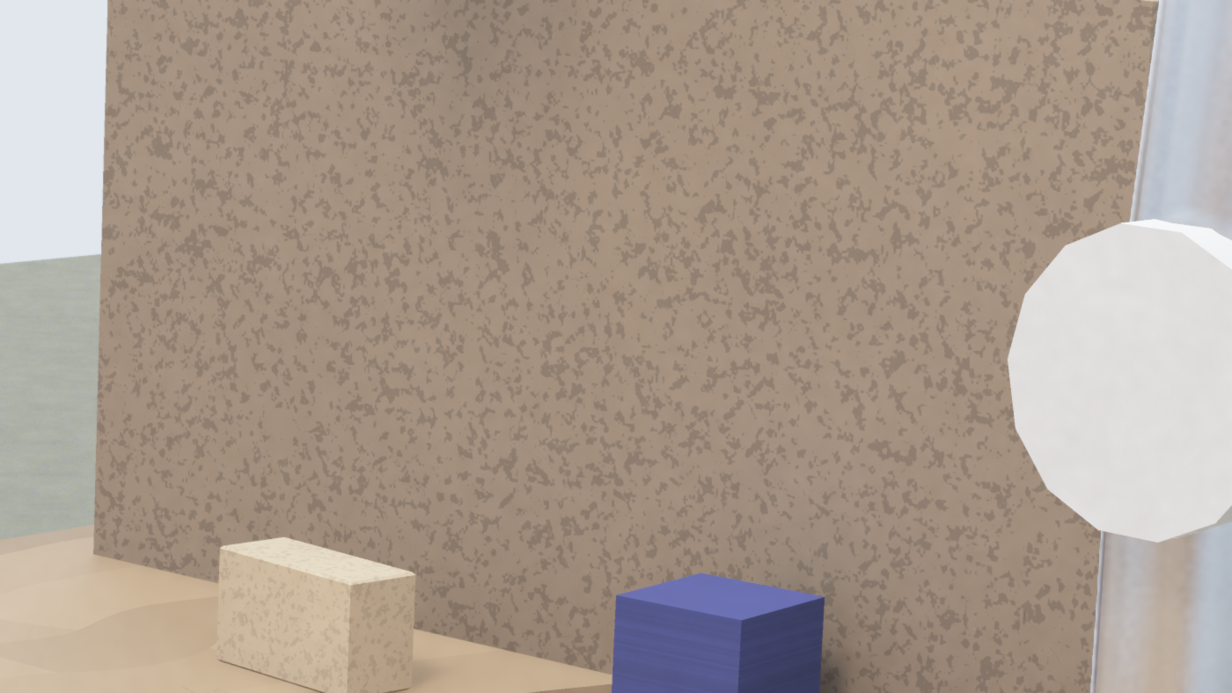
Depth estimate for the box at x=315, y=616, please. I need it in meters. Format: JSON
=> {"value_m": 1.18}
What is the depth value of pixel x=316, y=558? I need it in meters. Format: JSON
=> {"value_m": 1.20}
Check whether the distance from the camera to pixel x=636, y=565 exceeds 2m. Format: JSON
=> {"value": false}
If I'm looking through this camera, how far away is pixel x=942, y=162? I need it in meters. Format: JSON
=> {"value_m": 1.13}
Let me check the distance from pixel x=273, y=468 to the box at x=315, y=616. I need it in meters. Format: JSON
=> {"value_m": 0.13}
